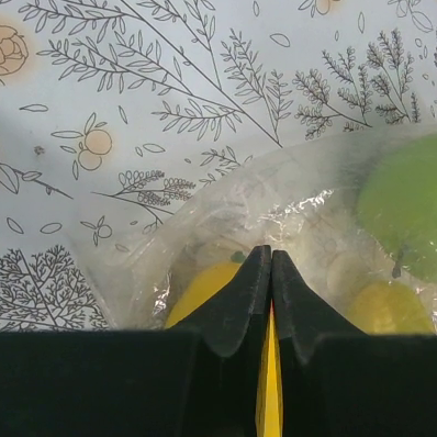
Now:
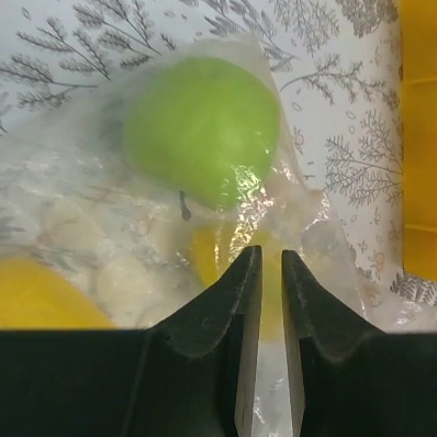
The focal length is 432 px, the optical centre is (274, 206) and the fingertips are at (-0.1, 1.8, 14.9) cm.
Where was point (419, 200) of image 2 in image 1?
out of view
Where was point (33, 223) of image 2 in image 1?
[258, 227]
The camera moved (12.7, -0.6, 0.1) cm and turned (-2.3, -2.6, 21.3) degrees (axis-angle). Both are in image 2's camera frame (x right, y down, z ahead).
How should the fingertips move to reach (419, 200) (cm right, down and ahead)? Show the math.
Same point in image 1: out of view, so can't triangulate
Depth by eye ≈ 37.3 cm
Right of the camera = (x - centre x) * depth / focal length = (419 - 274) * 37.3 / 432 = 12.5 cm
Down from the camera = (y - centre y) * depth / focal length = (200 - 206) * 37.3 / 432 = -0.5 cm
Offset = (right, down, depth) - fingertips = (12.5, -0.5, 37.3) - (-0.1, 1.8, 14.9) = (12.6, -2.3, 22.4) cm
Would closing now pinch that exact spot? no
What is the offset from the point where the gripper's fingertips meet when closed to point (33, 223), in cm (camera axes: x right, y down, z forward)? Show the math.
Same point in image 1: (258, 227)
Lens distortion: small
With the camera's turn undone = (258, 227) rotated by (2.3, 2.6, -21.3) degrees = (283, 211)
Shift in x = 283 - 33 = 250 px
Pixels from centre = 283 - 274 = 9 px
Depth = (focal length * move right - pixels from centre * move ahead) / shift = (432 * 12.7 - 9 * 0.1) / 250 = (5486.4 - 0.9) / 250 = 5485.5 / 250 = 21.9 cm
Right of the camera = (x - centre x) * depth / focal length = (33 - 274) * 21.9 / 432 = -12.2 cm
Down from the camera = (y - centre y) * depth / focal length = (223 - 206) * 21.9 / 432 = 0.9 cm
Offset = (right, down, depth) - fingertips = (-12.2, 0.9, 21.9) - (-0.1, 1.8, 14.9) = (-12.1, -0.9, 7.0) cm
Would closing now pinch that exact spot? no
